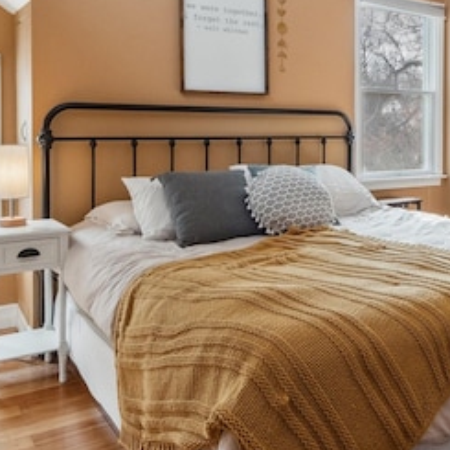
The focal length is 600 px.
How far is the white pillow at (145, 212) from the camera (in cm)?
283.4
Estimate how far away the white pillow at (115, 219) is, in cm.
297.9
